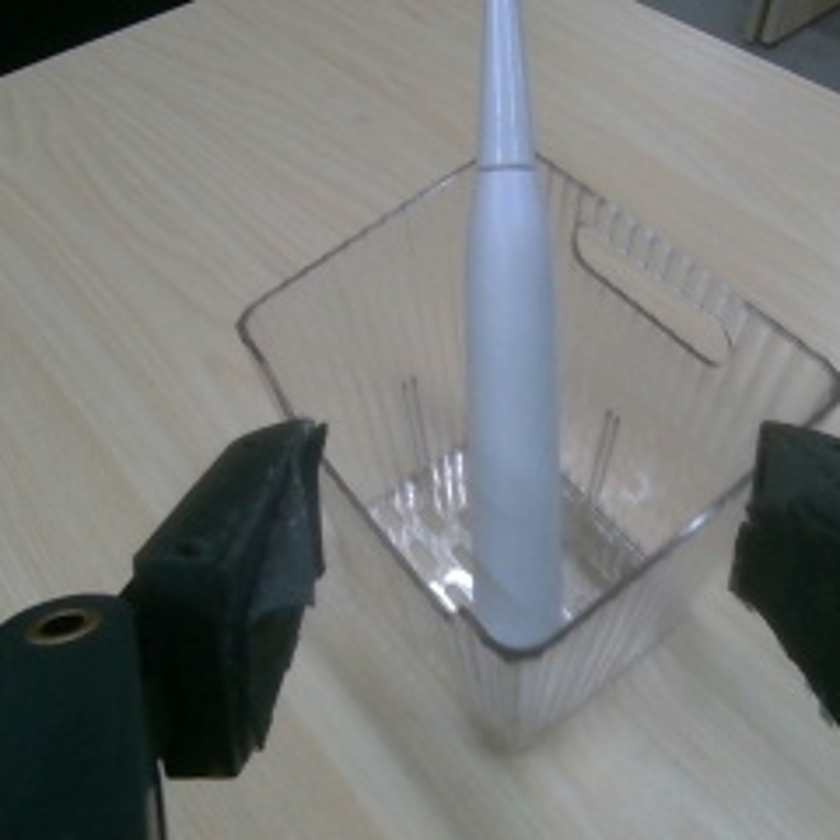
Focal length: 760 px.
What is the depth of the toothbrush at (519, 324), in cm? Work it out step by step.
Actual size ≈ 2.2 cm
Edge pixels: (467, 326), (554, 324)
Apparent size = sqrt((554 - 467)^2 + (326 - 324)^2) = 87 px
Depth = focal length * actual size / apparent size = 760 * 2.2 / 87 = 19.2 cm
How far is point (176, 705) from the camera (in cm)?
6.9
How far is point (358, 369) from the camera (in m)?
0.221
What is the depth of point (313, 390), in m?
0.212
